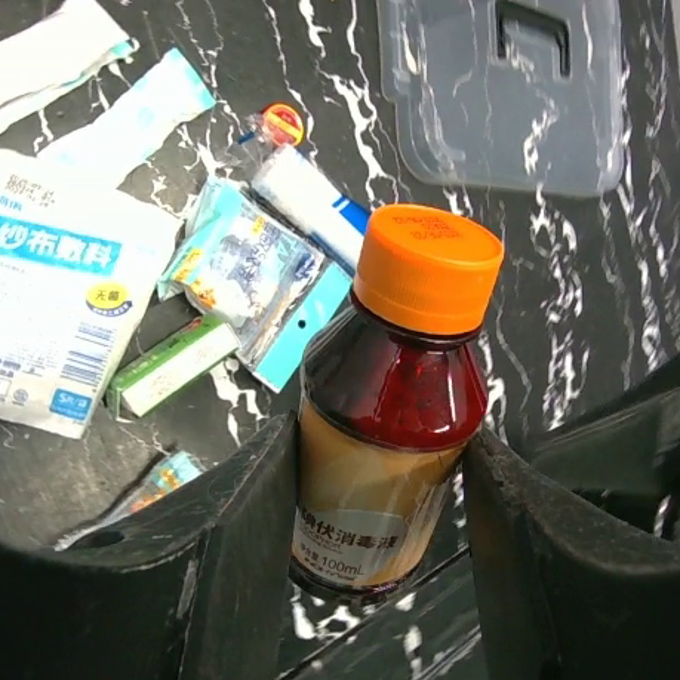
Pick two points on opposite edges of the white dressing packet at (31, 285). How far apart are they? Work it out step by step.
Physical span: about 11.0 cm
Edge pixels: (1, 418), (58, 167)
Span in the image = sqrt((58 - 1)^2 + (418 - 167)^2) = 257 px
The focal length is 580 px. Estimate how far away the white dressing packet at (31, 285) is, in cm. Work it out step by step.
Depth = focal length * physical span / span in the image = 580 * 11.0 / 257 = 24.8 cm
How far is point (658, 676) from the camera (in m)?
0.048
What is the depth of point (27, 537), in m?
0.260
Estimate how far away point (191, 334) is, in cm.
27.2
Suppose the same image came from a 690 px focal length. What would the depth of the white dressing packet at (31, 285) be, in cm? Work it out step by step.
Depth = focal length * physical span / span in the image = 690 * 11.0 / 257 = 29.5 cm
